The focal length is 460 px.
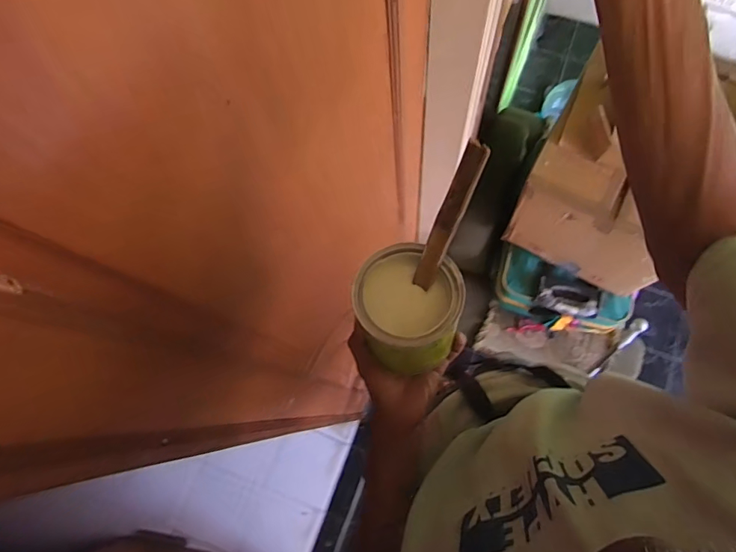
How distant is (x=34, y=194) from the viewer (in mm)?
235

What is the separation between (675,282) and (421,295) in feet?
0.732

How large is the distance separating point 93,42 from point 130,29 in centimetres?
2.3

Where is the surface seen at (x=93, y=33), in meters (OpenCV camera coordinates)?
(-0.130, -0.115, 0.227)

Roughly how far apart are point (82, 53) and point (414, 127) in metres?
0.778

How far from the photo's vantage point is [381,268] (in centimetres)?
45.0

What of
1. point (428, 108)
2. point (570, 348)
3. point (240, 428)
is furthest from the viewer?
point (570, 348)

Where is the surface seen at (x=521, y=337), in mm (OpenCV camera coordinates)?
(563, 225, 1620)

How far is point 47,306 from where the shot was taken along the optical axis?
0.274 meters

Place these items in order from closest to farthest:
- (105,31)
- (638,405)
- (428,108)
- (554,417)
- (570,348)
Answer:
(105,31), (638,405), (554,417), (428,108), (570,348)

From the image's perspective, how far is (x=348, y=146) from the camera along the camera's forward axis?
2.130 feet

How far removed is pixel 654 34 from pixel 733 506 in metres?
0.274

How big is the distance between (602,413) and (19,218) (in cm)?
41.4

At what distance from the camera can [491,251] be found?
161.5 centimetres

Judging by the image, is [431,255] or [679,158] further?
[431,255]

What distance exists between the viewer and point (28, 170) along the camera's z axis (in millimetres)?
227

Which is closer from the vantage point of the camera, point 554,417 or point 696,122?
point 696,122

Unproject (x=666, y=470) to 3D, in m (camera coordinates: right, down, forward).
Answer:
(0.181, 0.118, 0.263)

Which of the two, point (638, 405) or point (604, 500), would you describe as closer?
point (604, 500)

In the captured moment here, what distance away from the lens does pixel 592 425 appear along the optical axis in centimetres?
35.8

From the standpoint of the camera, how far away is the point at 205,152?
340 millimetres

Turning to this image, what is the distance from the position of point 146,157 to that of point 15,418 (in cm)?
17.8

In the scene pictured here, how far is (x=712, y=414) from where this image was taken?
10.63 inches
